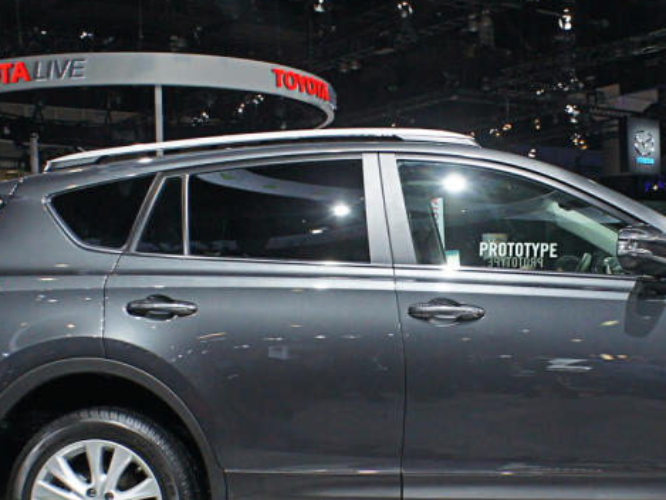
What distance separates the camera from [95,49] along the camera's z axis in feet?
53.0

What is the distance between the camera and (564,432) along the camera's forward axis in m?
2.80

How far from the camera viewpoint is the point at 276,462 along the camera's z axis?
9.85ft

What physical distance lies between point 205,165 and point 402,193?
737 millimetres

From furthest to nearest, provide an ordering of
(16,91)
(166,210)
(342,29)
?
1. (342,29)
2. (16,91)
3. (166,210)

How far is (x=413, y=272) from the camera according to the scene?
2.99 metres

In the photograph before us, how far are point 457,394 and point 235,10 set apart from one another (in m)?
15.5

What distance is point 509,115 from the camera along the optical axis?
66.2 feet

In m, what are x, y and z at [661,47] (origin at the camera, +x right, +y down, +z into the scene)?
(6.04, -3.76, 15.34)

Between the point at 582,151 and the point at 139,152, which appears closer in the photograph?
the point at 139,152

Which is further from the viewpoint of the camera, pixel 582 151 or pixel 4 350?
pixel 582 151

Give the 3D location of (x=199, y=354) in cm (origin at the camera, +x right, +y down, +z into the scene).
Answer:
(-44, 36, 304)

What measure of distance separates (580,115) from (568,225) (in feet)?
59.3

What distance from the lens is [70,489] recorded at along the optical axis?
316 centimetres

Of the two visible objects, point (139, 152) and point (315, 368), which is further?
point (139, 152)

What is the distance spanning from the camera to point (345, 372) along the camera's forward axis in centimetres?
294

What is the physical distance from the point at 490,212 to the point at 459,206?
4.7 inches

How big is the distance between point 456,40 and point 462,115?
233 centimetres

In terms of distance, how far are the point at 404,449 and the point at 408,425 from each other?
9 cm

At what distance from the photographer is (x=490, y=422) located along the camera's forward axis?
2.84 metres

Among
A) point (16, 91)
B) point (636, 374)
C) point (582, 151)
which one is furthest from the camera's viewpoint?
point (582, 151)

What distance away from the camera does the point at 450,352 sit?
287cm

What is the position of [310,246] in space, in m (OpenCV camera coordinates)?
(-0.07, -0.01, 3.12)
